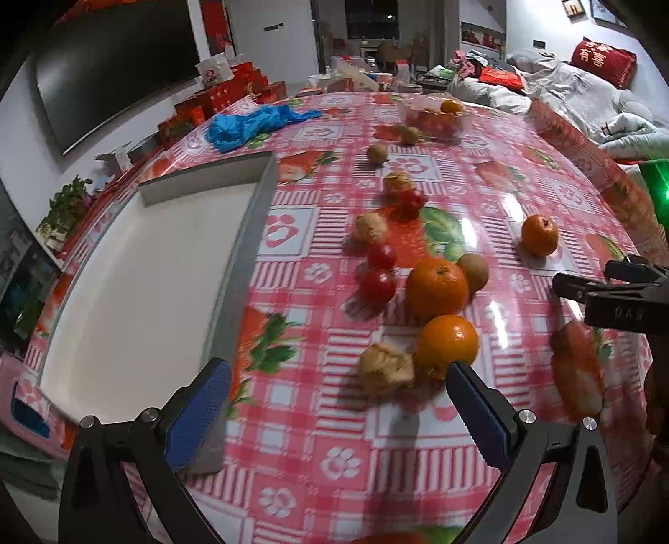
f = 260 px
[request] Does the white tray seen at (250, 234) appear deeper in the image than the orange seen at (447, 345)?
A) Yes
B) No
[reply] A
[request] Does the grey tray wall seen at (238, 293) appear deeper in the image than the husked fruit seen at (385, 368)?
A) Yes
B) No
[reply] A
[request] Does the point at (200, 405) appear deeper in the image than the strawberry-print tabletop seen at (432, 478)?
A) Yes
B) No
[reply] B
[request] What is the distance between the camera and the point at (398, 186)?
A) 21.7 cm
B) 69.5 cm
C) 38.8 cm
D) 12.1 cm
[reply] A
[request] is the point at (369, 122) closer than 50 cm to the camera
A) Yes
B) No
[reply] A
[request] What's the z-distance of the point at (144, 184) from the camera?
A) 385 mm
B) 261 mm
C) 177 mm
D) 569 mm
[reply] B
